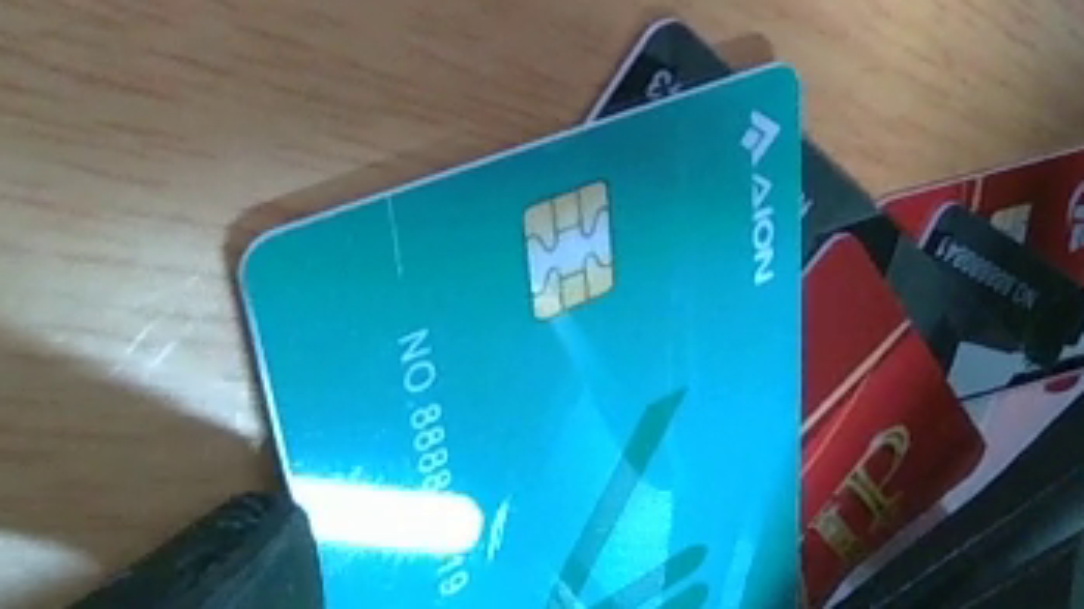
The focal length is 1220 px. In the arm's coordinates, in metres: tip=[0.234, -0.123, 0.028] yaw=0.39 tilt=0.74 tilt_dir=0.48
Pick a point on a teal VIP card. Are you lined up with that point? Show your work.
Teal VIP card: pixel (526, 352)
Spot straight below the gripper: (543, 444)
Gap right in the picture ≈ 0.000 m
Gap up in the picture ≈ 0.010 m
Picture right, in the arm's axes = (cos(yaw), sin(yaw)) = (cos(0.39), sin(0.39)) = (0.925, 0.380)
Picture up, in the arm's axes = (-sin(yaw), cos(yaw)) = (-0.380, 0.925)
Move = gap right × picture right + gap up × picture up = 0.000 × (0.925, 0.380) + 0.010 × (-0.380, 0.925) = (-0.004, 0.009) m
New position = tip + move = (0.234, -0.123) + (-0.004, 0.009) = (0.230, -0.114) m
Distance to move = √((-0.004)² + 0.009²) = 0.010 m
Lined up (within 0.02 m)? 0.010 < 0.02, so yes
